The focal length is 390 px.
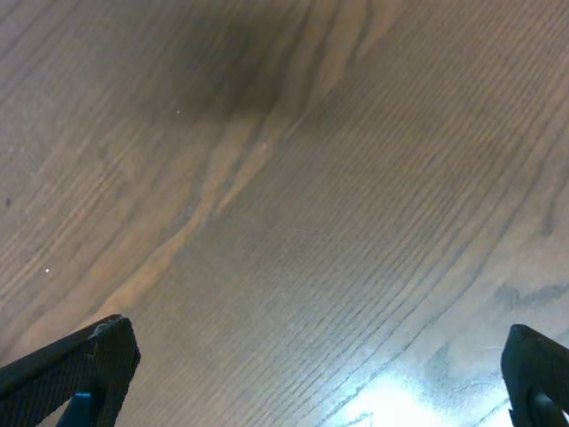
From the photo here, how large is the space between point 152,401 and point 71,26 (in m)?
0.297

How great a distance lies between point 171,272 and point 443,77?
0.798 feet

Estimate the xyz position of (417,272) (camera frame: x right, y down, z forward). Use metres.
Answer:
(0.094, 0.041, 0.263)

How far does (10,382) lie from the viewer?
6.7 centimetres

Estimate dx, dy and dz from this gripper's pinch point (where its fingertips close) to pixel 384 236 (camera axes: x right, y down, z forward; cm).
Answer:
(6.4, -1.8, 17.3)

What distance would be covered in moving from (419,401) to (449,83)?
22.4 cm

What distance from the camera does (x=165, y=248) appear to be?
11.68 inches

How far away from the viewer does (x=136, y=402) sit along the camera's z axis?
0.300m

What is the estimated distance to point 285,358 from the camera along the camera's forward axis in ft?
0.917

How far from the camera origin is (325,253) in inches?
10.81

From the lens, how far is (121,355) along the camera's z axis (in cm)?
9.5

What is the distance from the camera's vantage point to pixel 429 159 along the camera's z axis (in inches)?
10.32

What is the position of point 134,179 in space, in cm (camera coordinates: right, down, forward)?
(-11.3, -2.6, 30.2)

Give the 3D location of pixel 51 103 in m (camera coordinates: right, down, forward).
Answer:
(-0.182, -0.086, 0.315)

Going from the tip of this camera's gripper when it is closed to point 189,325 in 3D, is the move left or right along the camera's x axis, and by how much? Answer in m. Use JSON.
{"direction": "left", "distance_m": 0.078}

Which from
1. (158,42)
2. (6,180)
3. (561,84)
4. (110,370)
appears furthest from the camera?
(6,180)

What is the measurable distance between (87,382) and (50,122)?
0.962ft

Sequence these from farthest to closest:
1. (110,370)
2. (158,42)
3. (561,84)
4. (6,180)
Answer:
1. (6,180)
2. (158,42)
3. (561,84)
4. (110,370)

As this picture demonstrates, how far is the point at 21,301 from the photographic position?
12.50 inches

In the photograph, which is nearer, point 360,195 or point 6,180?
point 360,195

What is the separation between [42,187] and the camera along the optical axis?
316mm

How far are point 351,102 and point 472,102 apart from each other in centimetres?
8.4

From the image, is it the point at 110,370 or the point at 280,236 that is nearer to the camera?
the point at 110,370

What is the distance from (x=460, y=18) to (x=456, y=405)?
27.0 centimetres

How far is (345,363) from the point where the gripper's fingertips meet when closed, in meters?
0.195

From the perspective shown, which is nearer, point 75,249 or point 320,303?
point 320,303

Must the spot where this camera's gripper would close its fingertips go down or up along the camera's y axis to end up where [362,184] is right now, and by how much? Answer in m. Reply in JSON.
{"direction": "up", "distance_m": 0.055}
